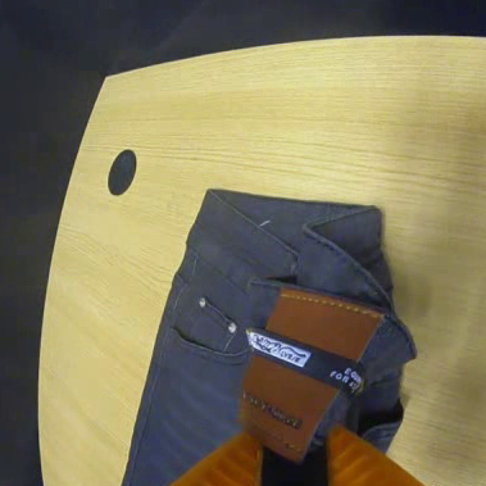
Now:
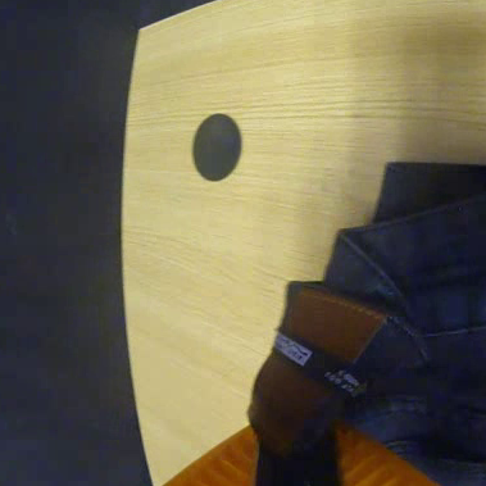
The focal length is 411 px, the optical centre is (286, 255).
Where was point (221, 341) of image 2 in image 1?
[104, 317]
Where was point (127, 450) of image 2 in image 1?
[24, 403]
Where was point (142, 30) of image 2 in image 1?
[109, 77]
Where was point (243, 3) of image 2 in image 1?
[169, 70]
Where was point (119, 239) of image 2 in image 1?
[56, 231]
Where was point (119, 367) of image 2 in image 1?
[33, 331]
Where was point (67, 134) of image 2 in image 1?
[36, 146]
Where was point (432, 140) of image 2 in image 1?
[239, 175]
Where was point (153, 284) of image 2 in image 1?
[69, 267]
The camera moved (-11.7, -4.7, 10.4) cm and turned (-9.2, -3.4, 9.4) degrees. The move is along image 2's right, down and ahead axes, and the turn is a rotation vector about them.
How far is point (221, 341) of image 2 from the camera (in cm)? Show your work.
Match in image 1: (104, 317)
Lens distortion: too large to triangulate
Depth ≈ 32.7 cm
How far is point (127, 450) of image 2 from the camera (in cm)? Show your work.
Match in image 1: (24, 403)
Lens distortion: too large to triangulate
Depth ≈ 43.4 cm
